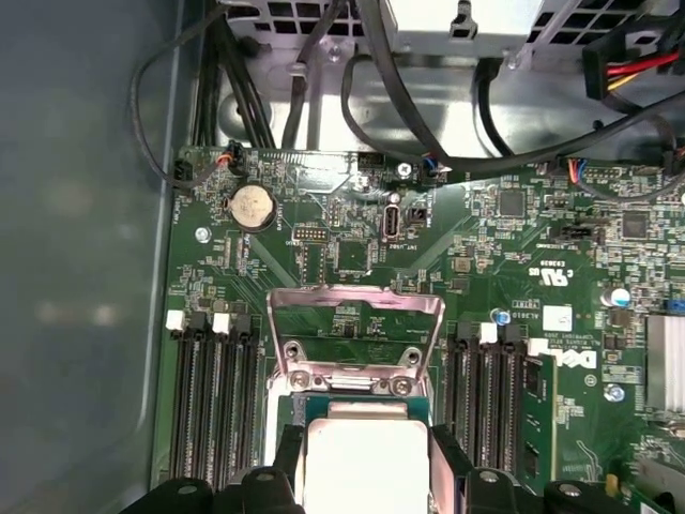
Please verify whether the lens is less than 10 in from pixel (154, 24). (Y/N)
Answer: Y
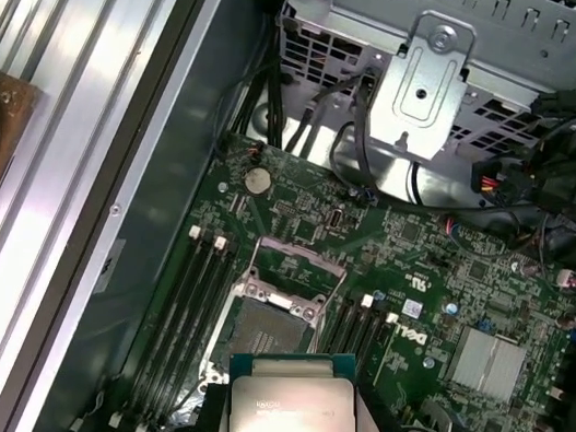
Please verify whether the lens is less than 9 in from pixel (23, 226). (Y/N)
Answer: N
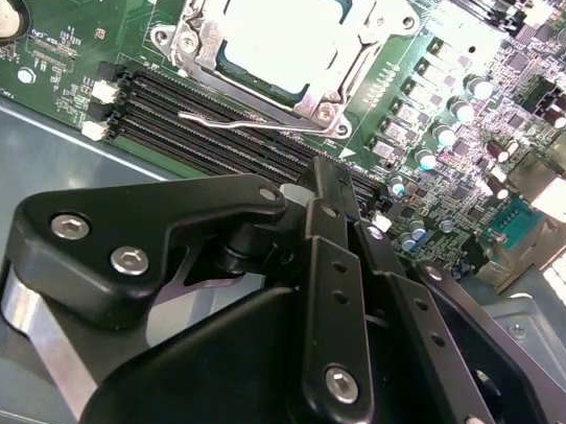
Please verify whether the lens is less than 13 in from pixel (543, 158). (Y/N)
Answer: Y
